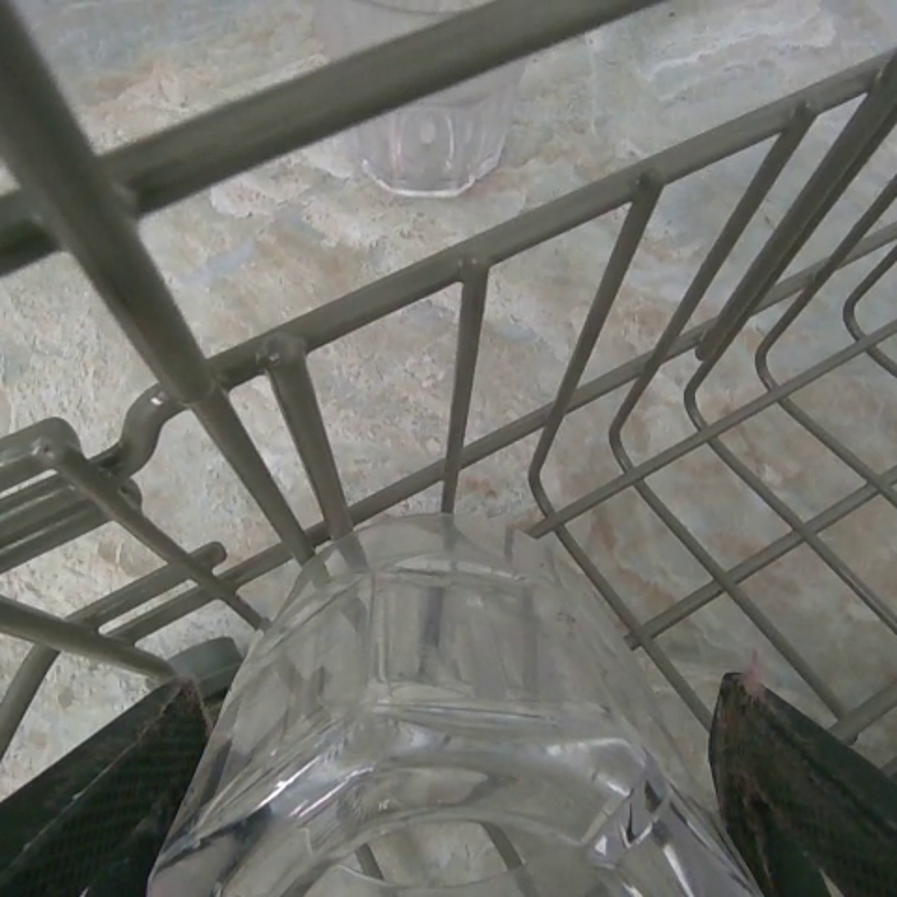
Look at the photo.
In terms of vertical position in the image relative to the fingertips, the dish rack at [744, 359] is further up.
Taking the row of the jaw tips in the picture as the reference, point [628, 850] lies below it.
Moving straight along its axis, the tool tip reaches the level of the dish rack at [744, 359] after 19.9 cm.
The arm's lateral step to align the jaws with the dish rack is 11.2 cm to the right.
